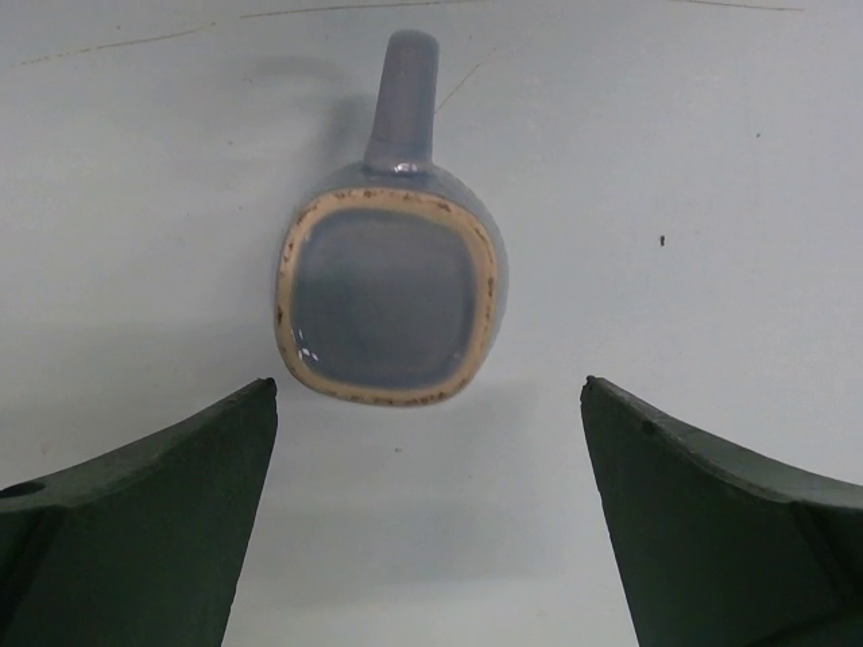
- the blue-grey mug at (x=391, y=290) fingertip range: 57 millimeters.
